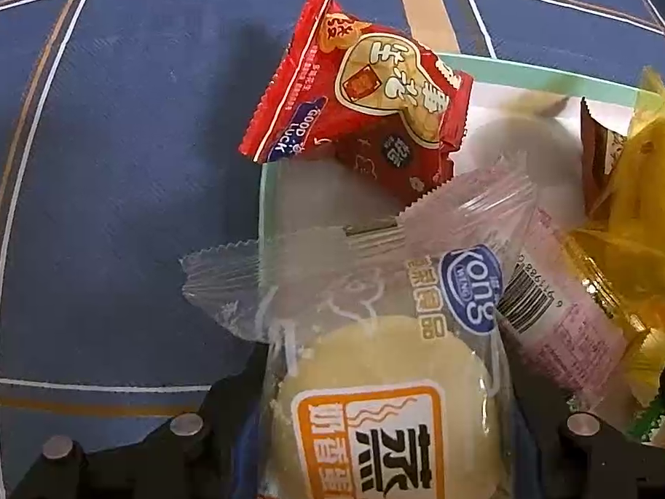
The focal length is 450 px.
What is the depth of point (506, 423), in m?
0.086
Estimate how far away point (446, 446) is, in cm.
8.0
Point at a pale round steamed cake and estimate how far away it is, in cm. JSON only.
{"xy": [384, 350], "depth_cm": 9.0}
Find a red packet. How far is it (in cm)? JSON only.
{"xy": [355, 84], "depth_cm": 14.0}
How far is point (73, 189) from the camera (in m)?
0.156
